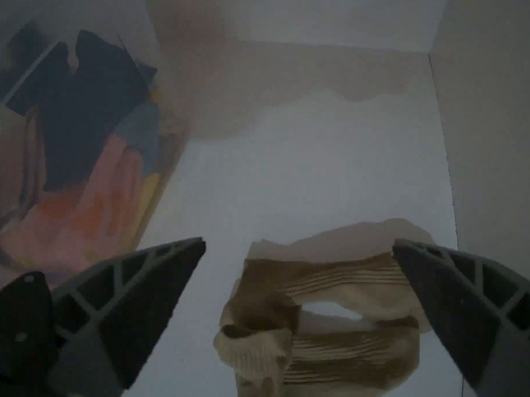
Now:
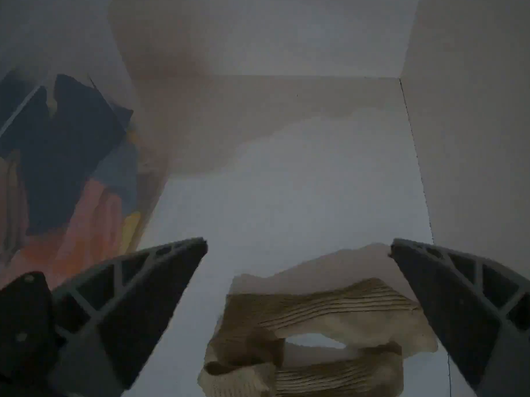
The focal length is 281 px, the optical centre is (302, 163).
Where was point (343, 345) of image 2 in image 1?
[359, 316]
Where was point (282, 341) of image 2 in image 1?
[298, 308]
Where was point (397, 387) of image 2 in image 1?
[413, 361]
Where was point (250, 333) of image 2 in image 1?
[268, 298]
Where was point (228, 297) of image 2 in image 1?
[247, 261]
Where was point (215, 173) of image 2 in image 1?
[236, 139]
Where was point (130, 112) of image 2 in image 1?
[154, 71]
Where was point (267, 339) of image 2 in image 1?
[284, 305]
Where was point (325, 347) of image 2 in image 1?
[341, 317]
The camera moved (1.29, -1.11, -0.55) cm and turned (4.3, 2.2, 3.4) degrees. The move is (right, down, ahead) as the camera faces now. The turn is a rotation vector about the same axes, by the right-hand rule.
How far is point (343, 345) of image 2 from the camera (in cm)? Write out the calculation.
Match in image 1: (359, 316)
Lens distortion: too large to triangulate
Depth: about 22.8 cm
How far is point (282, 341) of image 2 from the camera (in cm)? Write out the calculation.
Match in image 1: (298, 308)
Lens distortion: too large to triangulate
Depth: about 22.4 cm
